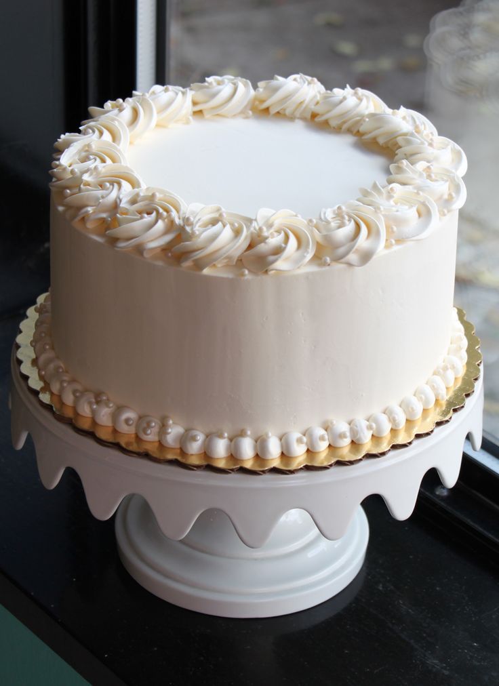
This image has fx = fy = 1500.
> Determine whether the cake @ (253, 270) is wider than 10 cm. Yes or no?
Yes
> How far is the white cake stand @ (262, 512) from me, looking through this camera in centimetres? Tell me briefly.
It's about 81.4 cm away.
